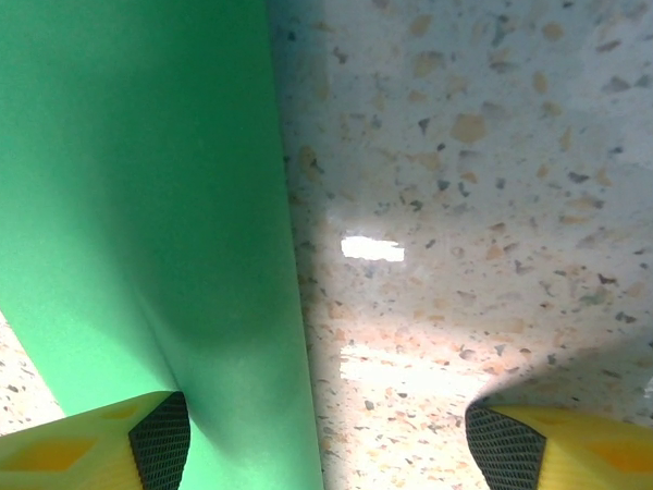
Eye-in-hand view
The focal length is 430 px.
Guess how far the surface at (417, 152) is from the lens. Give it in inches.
approx. 2.4 in
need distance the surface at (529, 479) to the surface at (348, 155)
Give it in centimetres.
approx. 6.4 cm
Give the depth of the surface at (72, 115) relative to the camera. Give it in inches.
approx. 2.8 in
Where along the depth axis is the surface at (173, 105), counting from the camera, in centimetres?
approx. 6.4 cm
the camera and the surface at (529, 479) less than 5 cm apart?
no
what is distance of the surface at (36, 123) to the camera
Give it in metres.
approx. 0.074 m
